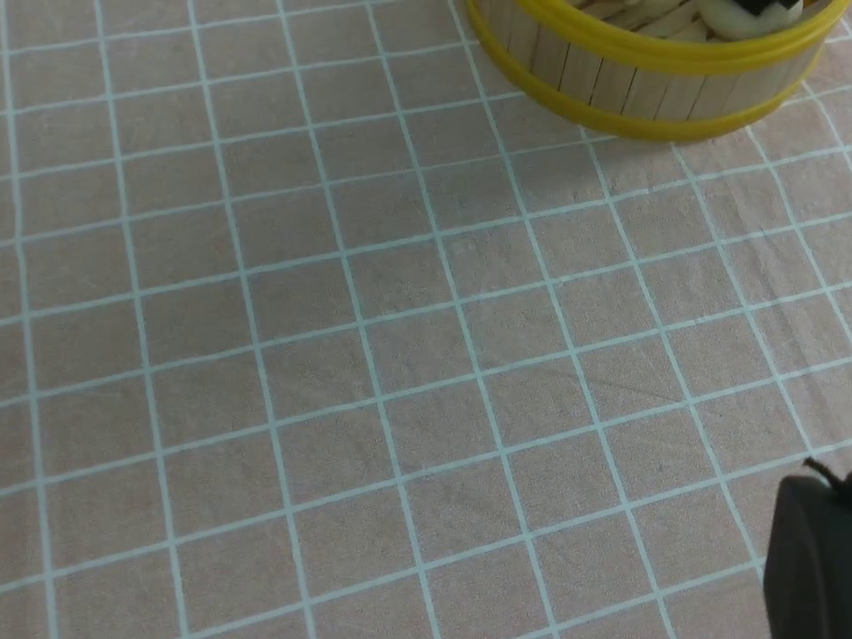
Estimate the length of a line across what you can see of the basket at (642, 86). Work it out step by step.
Physical size ≈ 17.3 cm
Edge pixels: (502, 70), (809, 70)
Size in pixels = 809 − 502 = 307 px
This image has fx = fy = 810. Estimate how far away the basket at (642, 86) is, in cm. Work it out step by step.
Depth = focal length × physical size ÷ size in pixels = 810 × 17.3 ÷ 307 = 45.6 cm
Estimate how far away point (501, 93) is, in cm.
47.2
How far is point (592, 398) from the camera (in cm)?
40.0
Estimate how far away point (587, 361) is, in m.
0.41
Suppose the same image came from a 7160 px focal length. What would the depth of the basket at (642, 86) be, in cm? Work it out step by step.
Depth = focal length × physical size ÷ size in pixels = 7160 × 17.3 ÷ 307 = 403.5 cm
